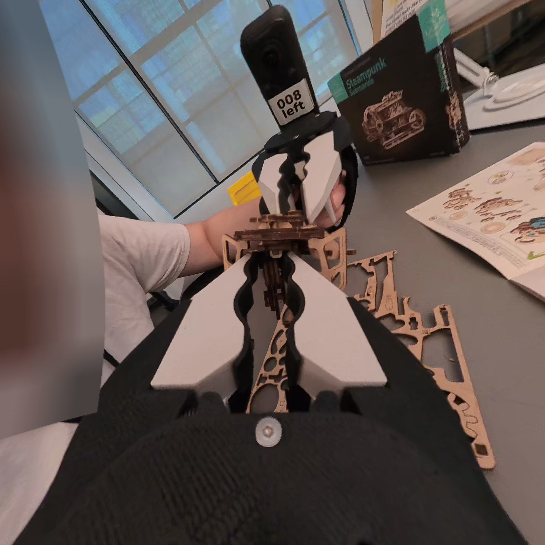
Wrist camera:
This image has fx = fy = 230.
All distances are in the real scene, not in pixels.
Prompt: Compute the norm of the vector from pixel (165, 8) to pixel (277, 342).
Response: Close to 3429mm.

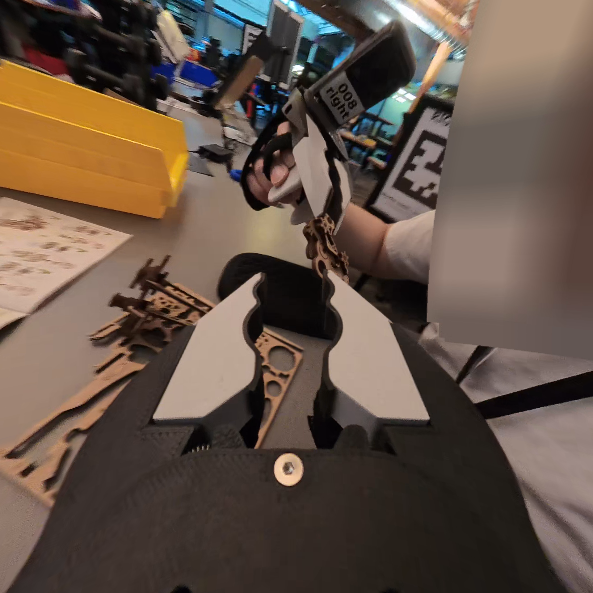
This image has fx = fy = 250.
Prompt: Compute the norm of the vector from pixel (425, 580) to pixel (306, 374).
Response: Close to 223mm.

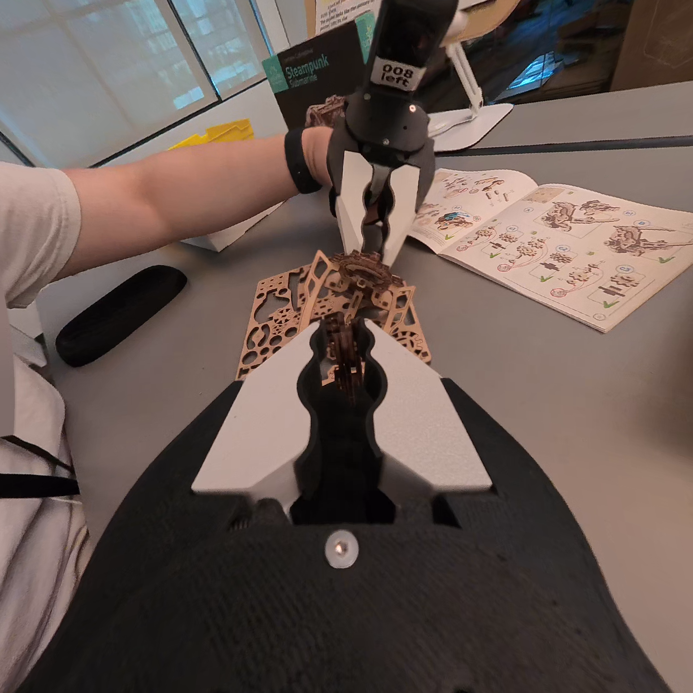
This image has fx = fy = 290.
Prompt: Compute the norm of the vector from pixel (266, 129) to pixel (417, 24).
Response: Close to 3476mm.

